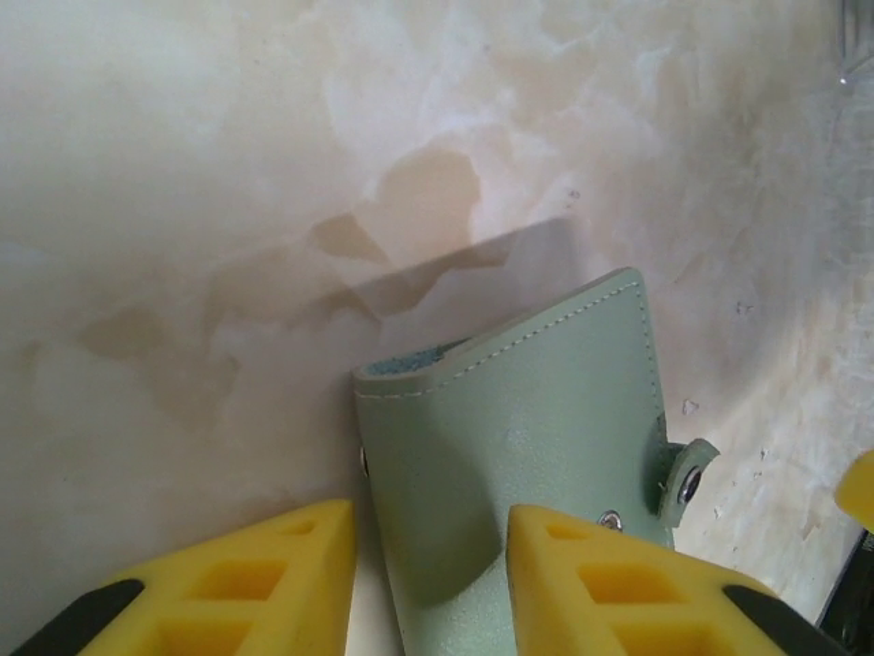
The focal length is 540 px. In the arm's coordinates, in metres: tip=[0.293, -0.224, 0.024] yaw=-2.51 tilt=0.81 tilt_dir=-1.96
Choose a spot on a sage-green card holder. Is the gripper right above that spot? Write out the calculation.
Sage-green card holder: pixel (538, 410)
Going straight down, the gripper lands at: (432, 528)
Error right in the image ≈ 0.020 m
Error up in the image ≈ 0.019 m
Image right, in the arm's axes = (cos(yaw), sin(yaw)) = (cos(-2.51), sin(-2.51)) = (-0.807, -0.590)
Image up, in the arm's axes = (-sin(yaw), cos(yaw)) = (0.590, -0.807)
Move = error right * image right + error up * image up = 0.020 * (-0.807, -0.590) + 0.019 * (0.590, -0.807) = (-0.005, -0.027) m
New position = tip + move = (0.293, -0.224) + (-0.005, -0.027) = (0.288, -0.251) m
Length of the move = sqrt((-0.005)^2 + (-0.027)^2) = 0.027 m
Lined up (within 0.02 m)? 0.027 >= 0.02, so no
